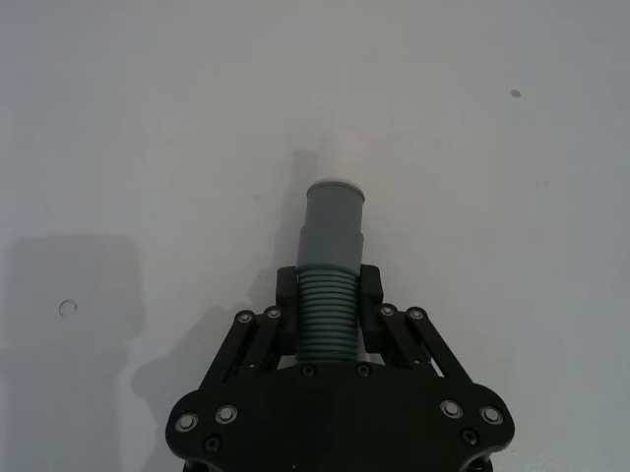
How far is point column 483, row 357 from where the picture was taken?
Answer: about 16.6 cm
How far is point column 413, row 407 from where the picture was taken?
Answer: about 9.9 cm
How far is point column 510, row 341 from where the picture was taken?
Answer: about 17.1 cm
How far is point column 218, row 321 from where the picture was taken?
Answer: about 16.2 cm
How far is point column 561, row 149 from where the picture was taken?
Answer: about 21.8 cm
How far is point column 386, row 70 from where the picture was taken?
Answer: about 22.3 cm
